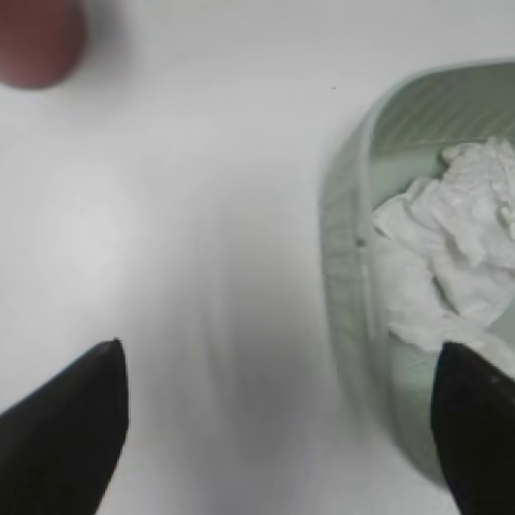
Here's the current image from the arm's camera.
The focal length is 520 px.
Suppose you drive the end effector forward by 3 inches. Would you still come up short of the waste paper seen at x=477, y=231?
yep
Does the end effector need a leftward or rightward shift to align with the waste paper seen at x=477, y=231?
That's right.
